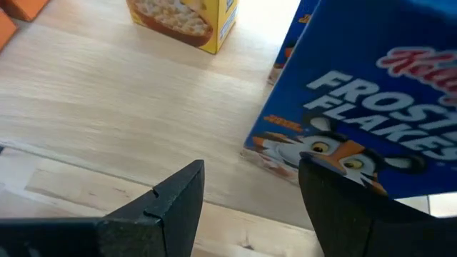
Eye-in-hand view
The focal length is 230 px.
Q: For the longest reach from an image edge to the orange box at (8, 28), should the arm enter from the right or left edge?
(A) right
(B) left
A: (A) right
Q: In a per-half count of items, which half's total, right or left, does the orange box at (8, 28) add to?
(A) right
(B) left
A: (B) left
